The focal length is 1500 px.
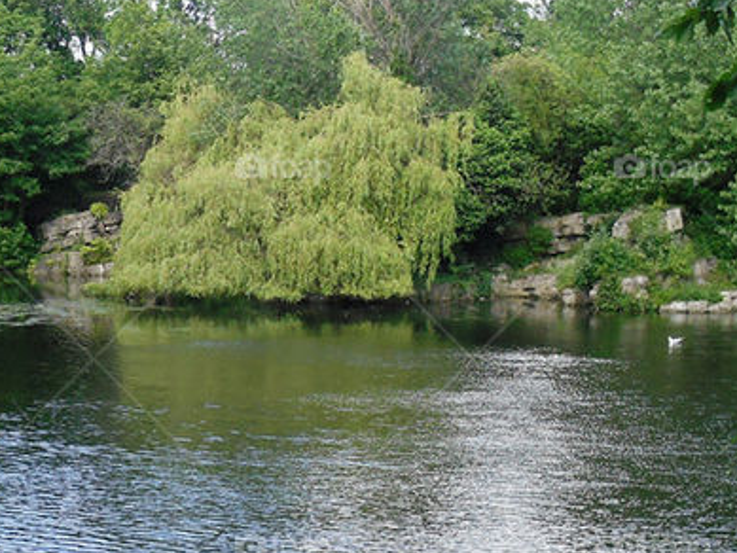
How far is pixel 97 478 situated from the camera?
16.2m

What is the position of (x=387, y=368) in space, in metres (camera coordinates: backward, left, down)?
(-25.68, -0.31, 1.57)

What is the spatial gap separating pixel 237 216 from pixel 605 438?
17.0 metres

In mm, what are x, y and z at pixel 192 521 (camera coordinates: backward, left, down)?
(-14389, 1703, 2369)

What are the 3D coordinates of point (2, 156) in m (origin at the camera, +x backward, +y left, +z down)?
(-46.55, 11.51, -3.79)

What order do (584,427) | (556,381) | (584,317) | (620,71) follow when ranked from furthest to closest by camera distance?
(620,71) > (584,317) > (556,381) > (584,427)

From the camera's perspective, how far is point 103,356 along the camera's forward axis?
26476 mm

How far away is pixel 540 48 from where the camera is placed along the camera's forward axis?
52922 mm

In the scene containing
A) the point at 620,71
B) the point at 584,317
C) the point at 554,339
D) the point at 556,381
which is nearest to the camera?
the point at 556,381

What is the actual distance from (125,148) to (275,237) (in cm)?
1234

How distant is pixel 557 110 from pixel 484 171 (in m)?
3.96

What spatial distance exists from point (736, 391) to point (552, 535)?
9.75 metres

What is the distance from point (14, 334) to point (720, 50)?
22093 millimetres

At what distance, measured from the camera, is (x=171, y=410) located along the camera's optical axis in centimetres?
2077

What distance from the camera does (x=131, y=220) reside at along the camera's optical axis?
3610 cm

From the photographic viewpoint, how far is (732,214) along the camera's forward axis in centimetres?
4065

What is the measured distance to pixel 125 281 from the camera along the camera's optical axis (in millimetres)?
35551

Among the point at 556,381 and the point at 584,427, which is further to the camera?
the point at 556,381

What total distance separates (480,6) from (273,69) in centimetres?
1399

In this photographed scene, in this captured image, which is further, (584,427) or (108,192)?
(108,192)

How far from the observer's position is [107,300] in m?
38.6

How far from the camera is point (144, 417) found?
20139 mm
